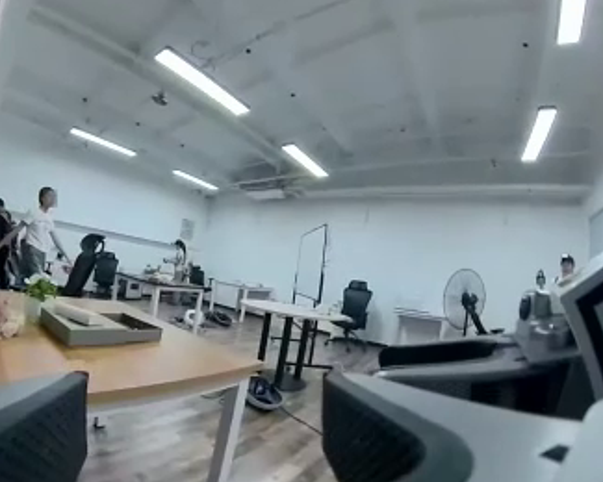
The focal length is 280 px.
Input: Give the pixel coordinates of any box. (Use 'not visible' if it's out of view.)
Output: 99,325
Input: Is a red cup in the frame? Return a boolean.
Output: False
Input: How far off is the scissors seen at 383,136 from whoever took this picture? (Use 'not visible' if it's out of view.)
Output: not visible
